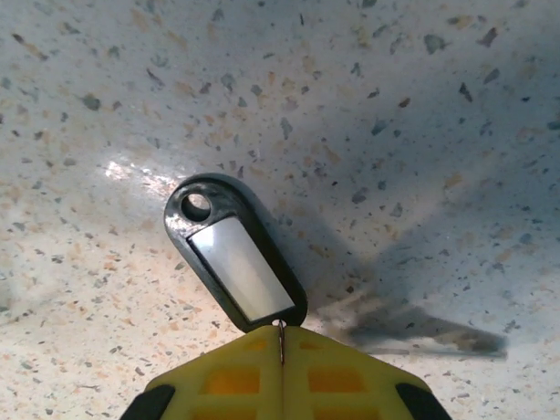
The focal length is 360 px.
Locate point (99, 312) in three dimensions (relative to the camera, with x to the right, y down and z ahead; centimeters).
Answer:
(-5.4, 3.0, 10.5)

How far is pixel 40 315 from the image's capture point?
0.107m

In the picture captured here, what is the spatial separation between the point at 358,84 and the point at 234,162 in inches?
1.22

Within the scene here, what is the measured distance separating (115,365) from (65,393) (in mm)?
27

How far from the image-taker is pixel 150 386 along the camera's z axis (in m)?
0.064

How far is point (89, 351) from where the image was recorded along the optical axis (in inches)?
4.45

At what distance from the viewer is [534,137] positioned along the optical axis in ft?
0.246

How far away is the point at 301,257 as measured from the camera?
92 mm

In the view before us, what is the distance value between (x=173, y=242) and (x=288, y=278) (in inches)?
1.21

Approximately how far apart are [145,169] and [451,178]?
7.0 cm

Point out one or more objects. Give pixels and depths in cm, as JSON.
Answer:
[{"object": "key", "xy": [233, 257], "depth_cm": 9.0}]

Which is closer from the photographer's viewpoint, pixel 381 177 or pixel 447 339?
pixel 381 177

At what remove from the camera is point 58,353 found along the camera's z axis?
0.375 feet

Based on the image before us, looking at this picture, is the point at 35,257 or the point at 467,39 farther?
the point at 35,257

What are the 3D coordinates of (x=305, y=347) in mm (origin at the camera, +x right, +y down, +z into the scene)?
(6, 30, 79)

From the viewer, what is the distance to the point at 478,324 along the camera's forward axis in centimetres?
10.0

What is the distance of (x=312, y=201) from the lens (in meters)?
0.084
